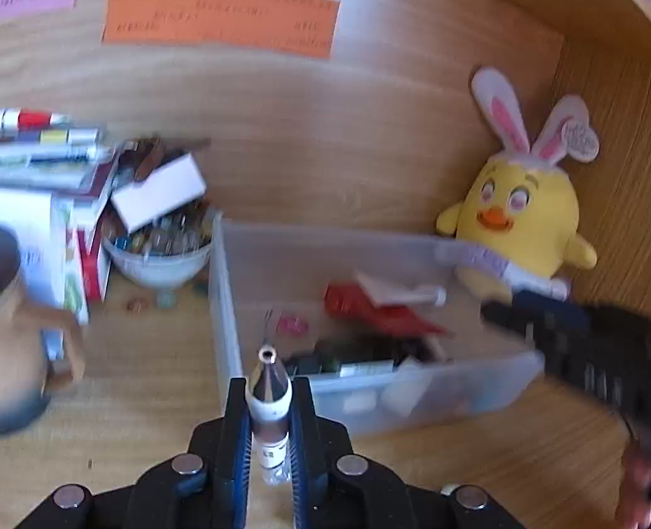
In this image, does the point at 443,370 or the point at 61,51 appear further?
the point at 61,51

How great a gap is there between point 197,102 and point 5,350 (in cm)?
26.9

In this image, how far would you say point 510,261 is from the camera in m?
0.363

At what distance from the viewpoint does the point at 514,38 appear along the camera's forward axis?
37.7cm

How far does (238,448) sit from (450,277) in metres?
0.367

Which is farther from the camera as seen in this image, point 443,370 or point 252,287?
point 252,287

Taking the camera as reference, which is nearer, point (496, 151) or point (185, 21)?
point (185, 21)

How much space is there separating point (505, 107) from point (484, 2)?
129mm

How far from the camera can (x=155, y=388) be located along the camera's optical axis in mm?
244

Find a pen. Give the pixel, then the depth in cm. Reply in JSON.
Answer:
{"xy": [269, 412], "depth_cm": 9.9}

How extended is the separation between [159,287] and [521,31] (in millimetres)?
506

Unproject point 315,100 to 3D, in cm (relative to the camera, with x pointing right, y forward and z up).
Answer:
(-0.6, 36.2, 16.3)

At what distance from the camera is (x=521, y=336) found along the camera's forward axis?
7.69 inches

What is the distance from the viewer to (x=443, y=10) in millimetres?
338

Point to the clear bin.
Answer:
[429, 390]

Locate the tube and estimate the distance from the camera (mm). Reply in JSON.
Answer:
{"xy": [426, 296], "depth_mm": 382}

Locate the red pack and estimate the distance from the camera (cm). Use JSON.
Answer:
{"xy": [373, 314], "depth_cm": 30.9}

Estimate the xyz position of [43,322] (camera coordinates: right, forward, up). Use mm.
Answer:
(-145, 159, -28)

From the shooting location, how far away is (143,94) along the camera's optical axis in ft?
0.982

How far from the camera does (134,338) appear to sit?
0.909 feet

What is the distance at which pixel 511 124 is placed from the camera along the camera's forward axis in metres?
0.402
